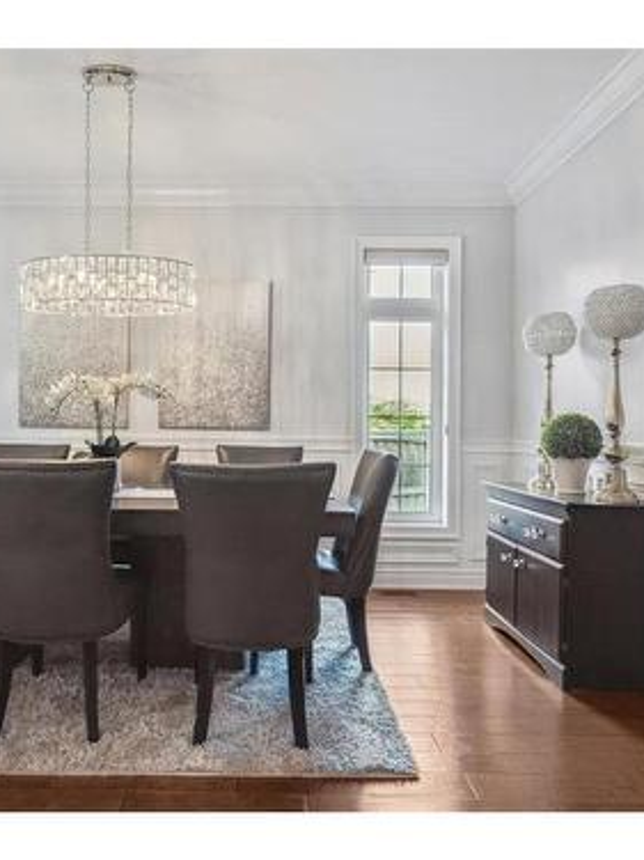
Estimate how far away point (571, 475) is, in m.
3.50
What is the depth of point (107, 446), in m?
3.56
